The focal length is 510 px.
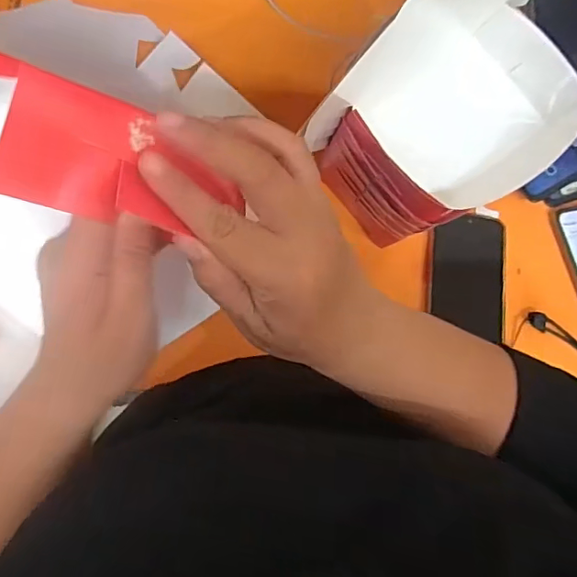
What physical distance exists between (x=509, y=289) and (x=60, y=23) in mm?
581

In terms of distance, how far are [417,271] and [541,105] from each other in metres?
0.195

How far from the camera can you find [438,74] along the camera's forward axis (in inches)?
20.45

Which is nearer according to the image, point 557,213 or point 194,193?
point 194,193

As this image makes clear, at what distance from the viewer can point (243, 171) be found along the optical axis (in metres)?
0.213

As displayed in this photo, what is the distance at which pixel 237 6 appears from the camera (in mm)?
587

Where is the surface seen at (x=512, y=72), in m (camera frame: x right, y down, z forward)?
(0.208, -0.208, 0.506)

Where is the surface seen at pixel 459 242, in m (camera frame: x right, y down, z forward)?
(0.199, -0.059, 0.655)

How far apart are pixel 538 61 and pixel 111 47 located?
44.1 centimetres

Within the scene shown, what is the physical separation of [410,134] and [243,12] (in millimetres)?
255

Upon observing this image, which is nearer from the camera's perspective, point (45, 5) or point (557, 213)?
point (45, 5)

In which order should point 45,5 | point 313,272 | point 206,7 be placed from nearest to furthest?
point 313,272 → point 45,5 → point 206,7

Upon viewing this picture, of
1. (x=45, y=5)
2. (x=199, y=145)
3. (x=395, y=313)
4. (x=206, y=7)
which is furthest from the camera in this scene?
(x=206, y=7)

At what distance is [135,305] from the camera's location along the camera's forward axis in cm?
22.8

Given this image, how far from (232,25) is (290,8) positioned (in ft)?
0.234

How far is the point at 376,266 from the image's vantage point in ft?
1.932

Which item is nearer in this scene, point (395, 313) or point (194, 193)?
point (194, 193)

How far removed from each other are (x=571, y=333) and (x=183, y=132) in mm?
529

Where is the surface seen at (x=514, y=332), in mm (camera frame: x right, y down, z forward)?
(226, 41, 584)

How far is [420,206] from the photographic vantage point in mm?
449

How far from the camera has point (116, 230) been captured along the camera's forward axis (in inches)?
8.64

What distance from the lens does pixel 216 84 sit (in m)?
0.547

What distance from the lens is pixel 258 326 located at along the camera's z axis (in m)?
0.246
